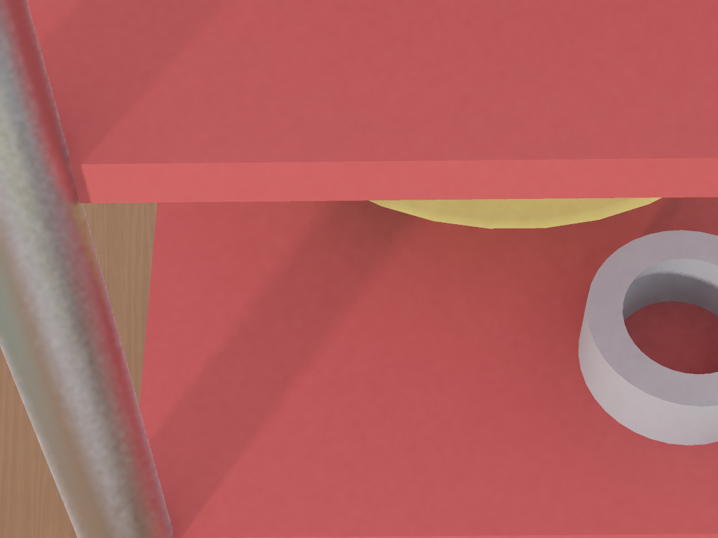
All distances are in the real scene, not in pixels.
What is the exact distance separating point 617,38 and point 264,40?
0.187ft

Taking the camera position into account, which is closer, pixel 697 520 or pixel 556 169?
pixel 556 169

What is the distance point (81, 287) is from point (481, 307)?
15.2 cm

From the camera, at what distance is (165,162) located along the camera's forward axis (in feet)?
0.775

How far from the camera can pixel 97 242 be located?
75.2 cm

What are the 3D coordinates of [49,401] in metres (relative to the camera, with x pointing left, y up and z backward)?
(0.056, -0.024, -0.278)

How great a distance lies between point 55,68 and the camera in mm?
247

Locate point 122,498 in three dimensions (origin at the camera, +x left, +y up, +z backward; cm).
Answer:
(4.8, -4.7, -31.4)

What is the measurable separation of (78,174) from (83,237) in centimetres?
1.4

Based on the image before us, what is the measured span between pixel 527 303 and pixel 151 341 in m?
0.094

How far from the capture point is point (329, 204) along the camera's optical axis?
15.91 inches

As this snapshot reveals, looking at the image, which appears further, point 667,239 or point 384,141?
point 667,239

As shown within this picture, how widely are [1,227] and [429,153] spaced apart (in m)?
0.066

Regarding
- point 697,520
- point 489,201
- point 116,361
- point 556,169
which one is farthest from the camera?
point 489,201

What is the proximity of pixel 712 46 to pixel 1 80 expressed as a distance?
0.370ft

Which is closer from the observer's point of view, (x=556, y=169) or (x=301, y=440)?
(x=556, y=169)

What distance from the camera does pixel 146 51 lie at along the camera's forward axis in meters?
0.249

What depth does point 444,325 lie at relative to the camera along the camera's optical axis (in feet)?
1.256

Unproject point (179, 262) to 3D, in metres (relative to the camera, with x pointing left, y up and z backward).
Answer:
(0.046, 0.002, -0.395)

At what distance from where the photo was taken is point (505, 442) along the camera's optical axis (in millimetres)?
365

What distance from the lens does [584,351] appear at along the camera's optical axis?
36.8cm

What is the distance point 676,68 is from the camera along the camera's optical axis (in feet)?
0.804

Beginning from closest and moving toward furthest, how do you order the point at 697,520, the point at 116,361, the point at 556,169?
the point at 556,169
the point at 116,361
the point at 697,520
